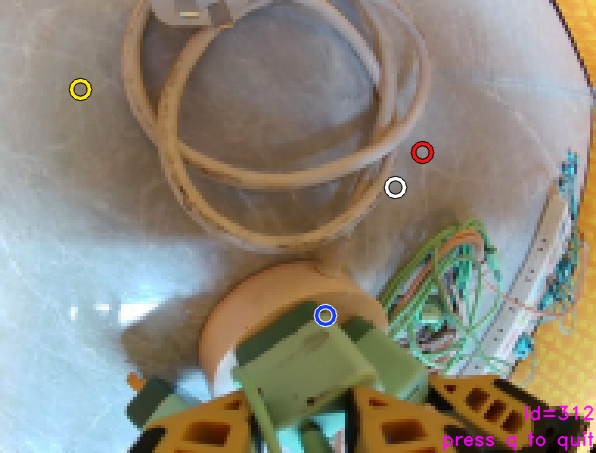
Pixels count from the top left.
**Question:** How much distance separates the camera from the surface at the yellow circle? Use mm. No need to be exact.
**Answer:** 81 mm.

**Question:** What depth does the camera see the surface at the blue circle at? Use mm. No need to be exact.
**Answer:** 108 mm.

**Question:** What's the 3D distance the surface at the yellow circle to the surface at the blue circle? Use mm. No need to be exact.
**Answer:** 124 mm.

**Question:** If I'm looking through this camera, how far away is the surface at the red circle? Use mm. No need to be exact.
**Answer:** 165 mm.

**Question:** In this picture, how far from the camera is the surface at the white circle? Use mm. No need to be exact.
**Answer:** 165 mm.

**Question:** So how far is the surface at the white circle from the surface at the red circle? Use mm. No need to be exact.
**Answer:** 28 mm.

